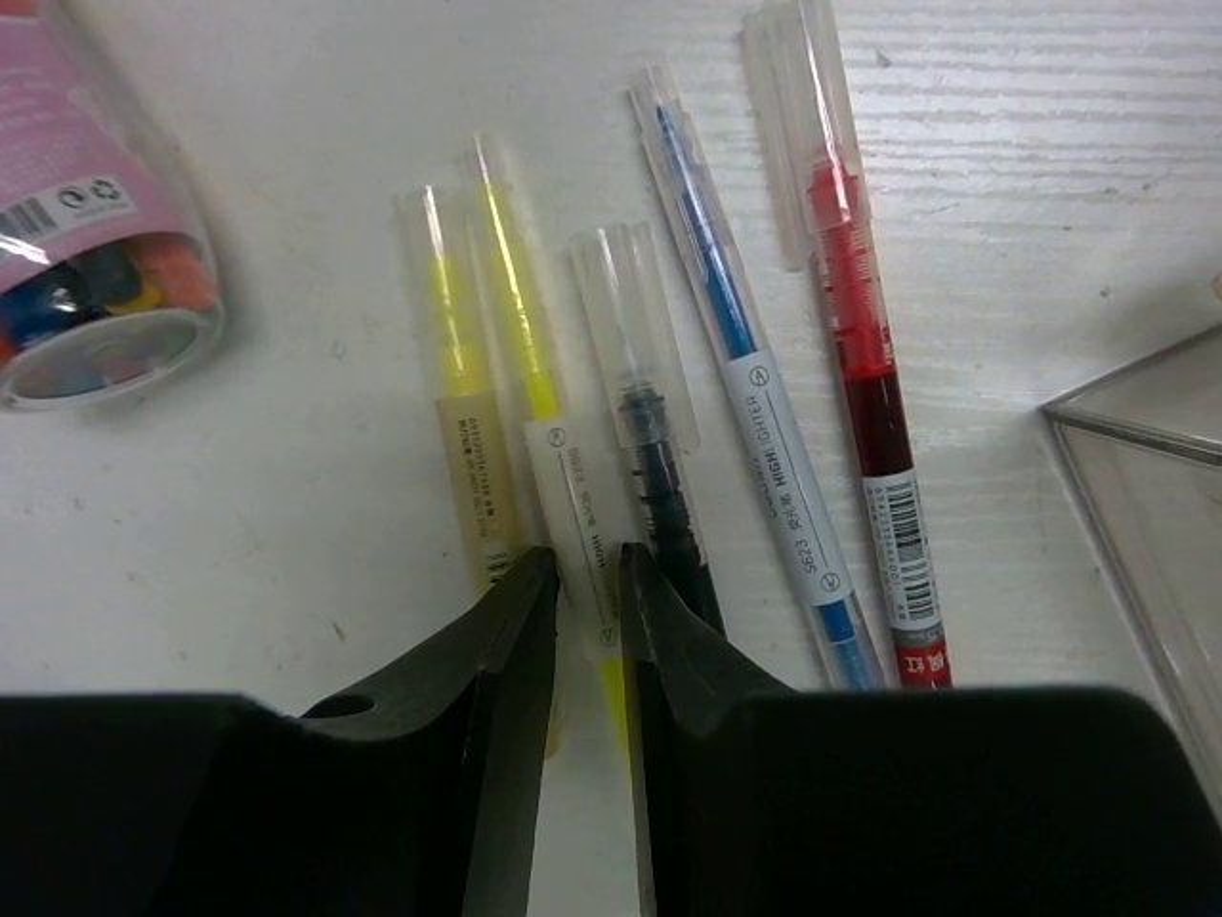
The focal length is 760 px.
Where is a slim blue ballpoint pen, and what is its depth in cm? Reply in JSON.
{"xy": [808, 545], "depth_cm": 14.3}
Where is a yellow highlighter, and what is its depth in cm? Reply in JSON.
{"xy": [562, 476], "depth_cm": 14.9}
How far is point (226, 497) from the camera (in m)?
0.160
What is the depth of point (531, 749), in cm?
10.2
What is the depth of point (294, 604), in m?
0.162
